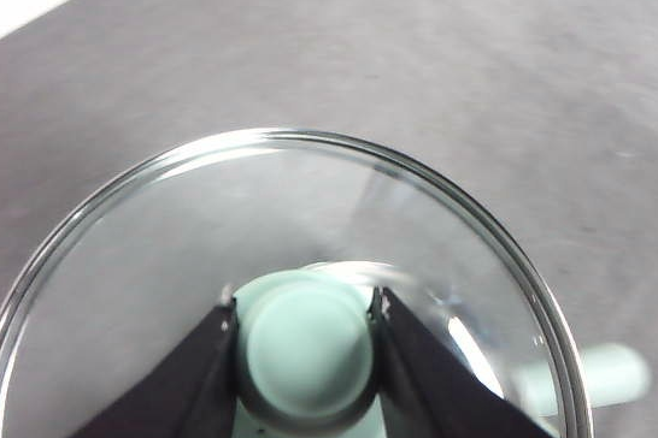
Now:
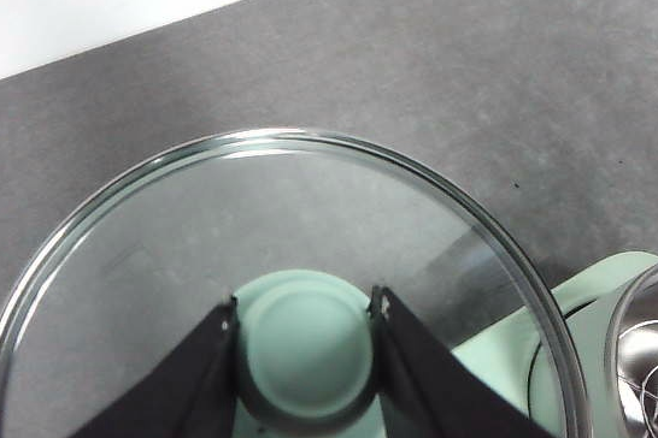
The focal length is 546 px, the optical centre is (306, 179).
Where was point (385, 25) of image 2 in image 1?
[55, 91]
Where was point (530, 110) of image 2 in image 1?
hidden
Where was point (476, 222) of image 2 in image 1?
moved
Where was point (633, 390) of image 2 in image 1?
hidden
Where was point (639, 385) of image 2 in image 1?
hidden
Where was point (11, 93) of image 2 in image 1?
out of view
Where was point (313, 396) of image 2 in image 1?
moved
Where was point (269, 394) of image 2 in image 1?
moved
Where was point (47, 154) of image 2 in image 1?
out of view
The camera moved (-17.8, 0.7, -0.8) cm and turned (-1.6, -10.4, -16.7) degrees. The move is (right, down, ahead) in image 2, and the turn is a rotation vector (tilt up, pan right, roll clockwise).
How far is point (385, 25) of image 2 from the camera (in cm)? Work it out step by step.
In image 1: (55, 91)
Lens distortion: small
Corrected for the turn = (55, 91) rotated by (1.6, 10.4, 16.7) degrees = (200, 30)
Disparity in x = 200 - 385 = -185 px
Pixels from centre = 200 - 306 = -106 px
Depth = (focal length × move right - pixels from centre × move ahead) / disparity = (546 × (-17.8) - (-106) × (-0.8)) / (-185) = (-9718.8 - 84.8) / (-185) = -9803.6 / (-185) = 53.0 cm
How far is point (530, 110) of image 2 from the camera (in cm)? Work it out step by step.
In image 1: hidden, so can't triangulate
Estimated depth ≈ 50.5 cm
